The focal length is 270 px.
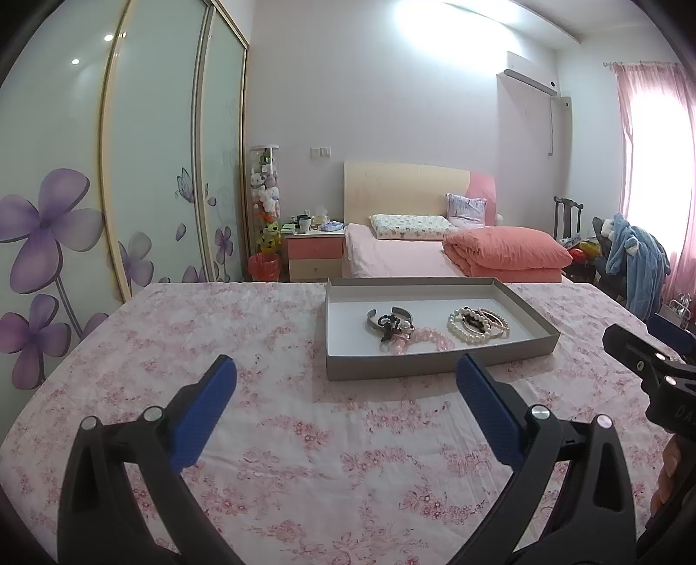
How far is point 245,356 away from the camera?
1.020 feet

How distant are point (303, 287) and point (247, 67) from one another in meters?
2.46

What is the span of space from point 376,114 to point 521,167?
5.403 ft

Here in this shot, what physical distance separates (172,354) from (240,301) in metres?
0.17

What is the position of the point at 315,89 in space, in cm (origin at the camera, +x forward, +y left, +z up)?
(187.9, 27.5, 170.0)

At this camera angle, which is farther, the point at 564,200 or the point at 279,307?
the point at 564,200

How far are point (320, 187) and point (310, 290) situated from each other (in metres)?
1.95

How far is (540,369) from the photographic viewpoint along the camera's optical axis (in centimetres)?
27.3

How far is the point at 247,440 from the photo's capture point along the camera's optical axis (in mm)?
199

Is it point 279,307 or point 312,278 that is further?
point 312,278

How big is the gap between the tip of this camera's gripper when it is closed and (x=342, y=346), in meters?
0.21

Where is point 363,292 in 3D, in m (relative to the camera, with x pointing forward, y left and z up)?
(0.458, -0.029, -0.016)

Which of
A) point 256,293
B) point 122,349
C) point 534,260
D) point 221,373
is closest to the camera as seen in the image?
point 221,373

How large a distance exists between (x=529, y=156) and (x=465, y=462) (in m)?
3.15

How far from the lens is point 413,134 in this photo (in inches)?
82.26

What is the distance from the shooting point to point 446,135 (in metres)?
2.10

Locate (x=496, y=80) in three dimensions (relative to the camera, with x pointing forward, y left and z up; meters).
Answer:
(1.837, -1.553, 2.108)

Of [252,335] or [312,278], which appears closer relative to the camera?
[252,335]

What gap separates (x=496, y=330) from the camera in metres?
0.36

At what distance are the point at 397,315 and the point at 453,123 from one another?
245.2cm

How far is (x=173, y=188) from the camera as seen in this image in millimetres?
1094

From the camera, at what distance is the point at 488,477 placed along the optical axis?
157 mm

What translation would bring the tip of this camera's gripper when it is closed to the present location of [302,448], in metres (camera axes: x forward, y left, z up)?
(0.068, 0.039, -0.109)

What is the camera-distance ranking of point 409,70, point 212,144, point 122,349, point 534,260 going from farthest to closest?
1. point 409,70
2. point 212,144
3. point 534,260
4. point 122,349

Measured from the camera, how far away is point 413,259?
157.2cm

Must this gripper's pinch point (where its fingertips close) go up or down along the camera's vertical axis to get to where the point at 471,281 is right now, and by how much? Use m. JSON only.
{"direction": "up", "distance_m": 0.038}

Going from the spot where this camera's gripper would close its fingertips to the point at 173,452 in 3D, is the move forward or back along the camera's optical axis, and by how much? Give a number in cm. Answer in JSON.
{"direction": "back", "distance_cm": 7.8}
